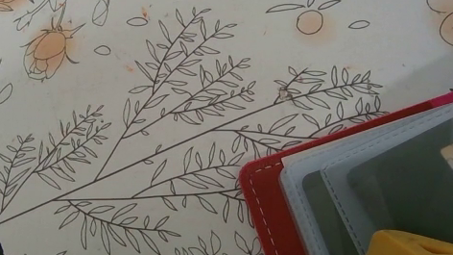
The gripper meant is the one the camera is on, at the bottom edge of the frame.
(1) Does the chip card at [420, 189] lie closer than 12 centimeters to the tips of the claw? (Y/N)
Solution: Y
